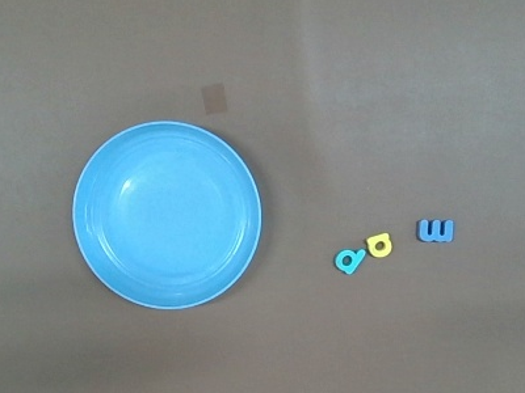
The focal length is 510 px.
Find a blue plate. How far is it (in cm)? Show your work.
Location: (166, 207)
Edge pixels: (74, 215), (260, 215)
Size in the image = 260 - 74 = 186 px
True size ≈ 19.6 cm
Distance from the camera = focal length · true size / size in the image = 510 · 19.6 / 186 = 53.7 cm
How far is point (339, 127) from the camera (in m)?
0.54
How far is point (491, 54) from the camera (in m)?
0.53
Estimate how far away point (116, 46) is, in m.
0.53
